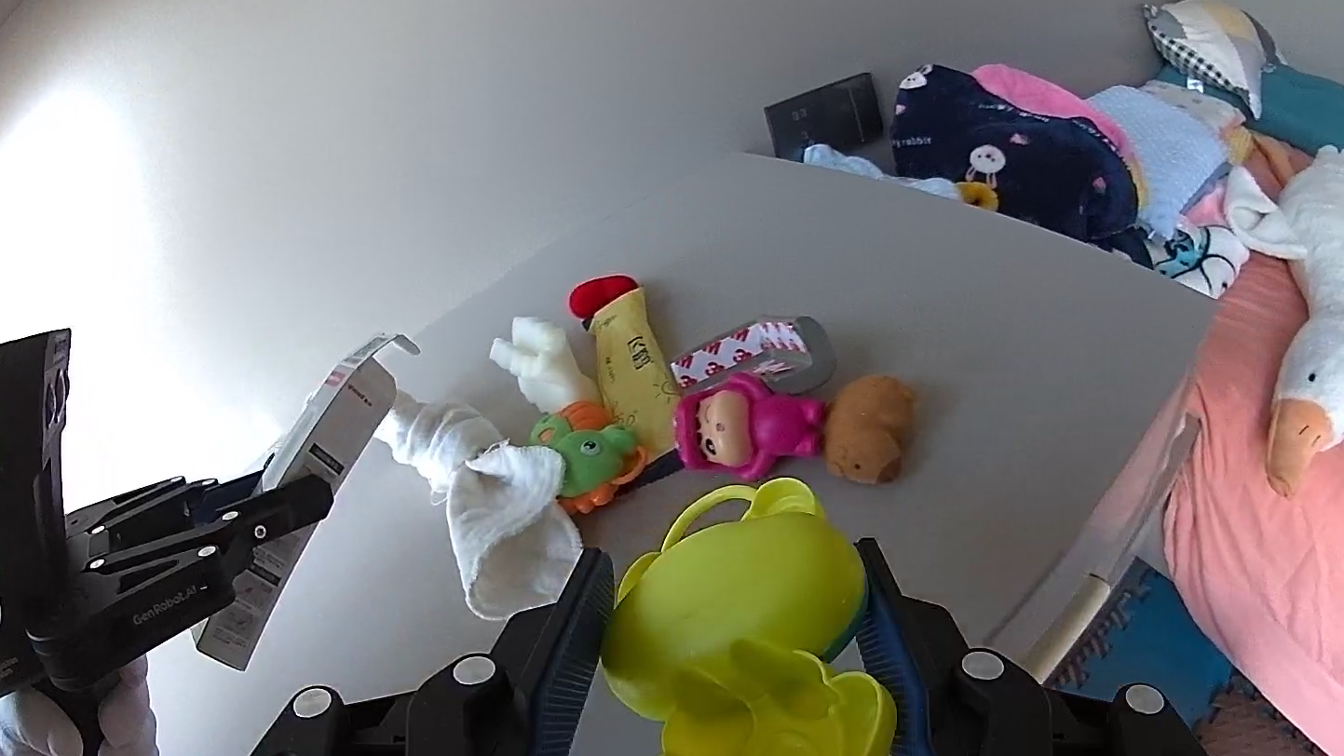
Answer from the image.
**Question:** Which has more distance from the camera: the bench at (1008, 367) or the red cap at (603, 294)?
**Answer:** the red cap

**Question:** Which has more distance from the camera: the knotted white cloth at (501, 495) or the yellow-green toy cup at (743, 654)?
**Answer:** the knotted white cloth

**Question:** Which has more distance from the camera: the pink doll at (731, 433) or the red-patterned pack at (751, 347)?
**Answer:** the red-patterned pack

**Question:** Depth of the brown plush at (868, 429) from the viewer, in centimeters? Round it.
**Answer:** ~22 cm

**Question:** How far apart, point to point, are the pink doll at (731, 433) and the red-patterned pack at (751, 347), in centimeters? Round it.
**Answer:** ~7 cm

